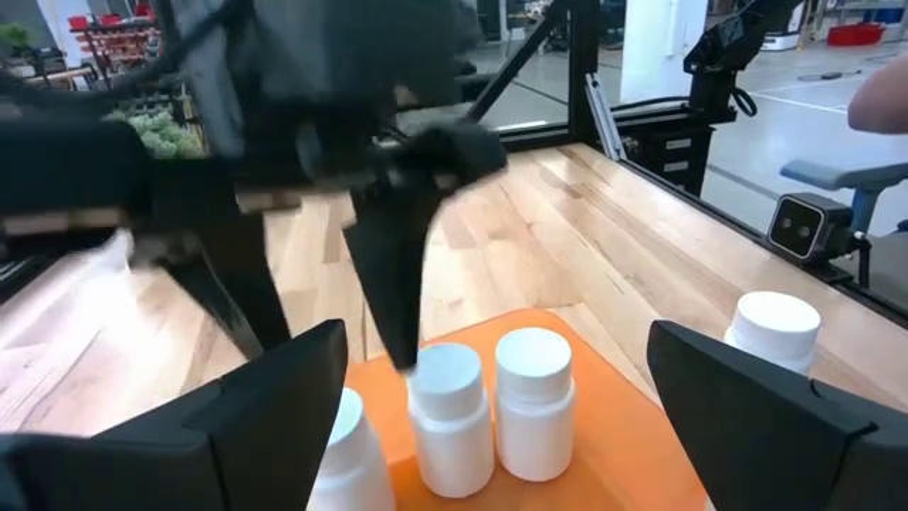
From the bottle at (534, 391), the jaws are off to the left as seen in the photo.
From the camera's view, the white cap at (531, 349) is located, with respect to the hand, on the right.
